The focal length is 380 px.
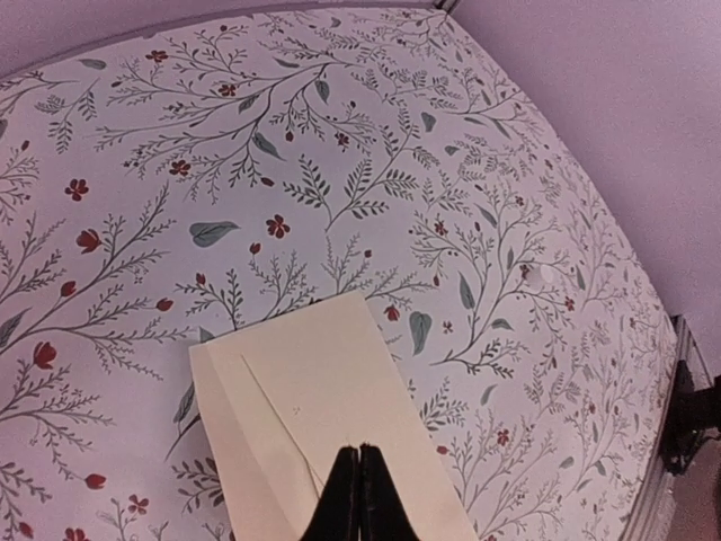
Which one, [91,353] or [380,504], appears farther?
[91,353]

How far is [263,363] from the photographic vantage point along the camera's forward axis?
21.8 centimetres

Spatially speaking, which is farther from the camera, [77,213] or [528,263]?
[528,263]

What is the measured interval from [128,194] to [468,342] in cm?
27.0

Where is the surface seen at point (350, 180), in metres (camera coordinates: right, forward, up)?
(-0.005, 0.301, 0.068)

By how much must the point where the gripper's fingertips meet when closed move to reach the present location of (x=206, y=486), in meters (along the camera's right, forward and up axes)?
(-0.083, 0.082, -0.069)

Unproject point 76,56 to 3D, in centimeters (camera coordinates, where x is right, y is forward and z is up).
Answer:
(-23.8, 23.1, 17.7)

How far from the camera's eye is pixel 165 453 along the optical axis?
0.17 metres

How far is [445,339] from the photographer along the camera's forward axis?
11.11 inches

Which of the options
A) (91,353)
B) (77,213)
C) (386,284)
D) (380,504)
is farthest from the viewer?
(386,284)

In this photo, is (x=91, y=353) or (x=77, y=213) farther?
(x=77, y=213)

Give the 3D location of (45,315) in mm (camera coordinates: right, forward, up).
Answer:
(-179, 169, -28)

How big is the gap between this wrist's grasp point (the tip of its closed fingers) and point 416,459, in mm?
165

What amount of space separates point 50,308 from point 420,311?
250 millimetres

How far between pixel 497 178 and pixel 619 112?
1.053ft

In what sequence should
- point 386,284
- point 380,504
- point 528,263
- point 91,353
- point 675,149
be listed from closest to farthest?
point 380,504 → point 91,353 → point 386,284 → point 528,263 → point 675,149

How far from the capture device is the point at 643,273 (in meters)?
0.51

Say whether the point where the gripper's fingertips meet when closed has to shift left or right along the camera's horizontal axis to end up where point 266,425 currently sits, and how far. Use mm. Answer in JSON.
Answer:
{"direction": "left", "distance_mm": 53}

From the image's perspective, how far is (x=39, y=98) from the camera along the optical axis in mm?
206

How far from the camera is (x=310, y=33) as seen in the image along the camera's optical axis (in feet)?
1.18

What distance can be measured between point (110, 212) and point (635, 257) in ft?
2.23

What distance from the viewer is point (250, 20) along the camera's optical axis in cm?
33.2

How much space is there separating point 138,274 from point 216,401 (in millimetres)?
88

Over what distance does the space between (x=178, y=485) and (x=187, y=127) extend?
239mm

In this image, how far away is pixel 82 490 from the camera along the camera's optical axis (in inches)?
5.67

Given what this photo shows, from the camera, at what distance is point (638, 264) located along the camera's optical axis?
19.95 inches

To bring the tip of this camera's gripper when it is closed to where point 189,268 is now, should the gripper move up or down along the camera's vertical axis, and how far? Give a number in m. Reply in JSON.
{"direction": "up", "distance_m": 0.050}
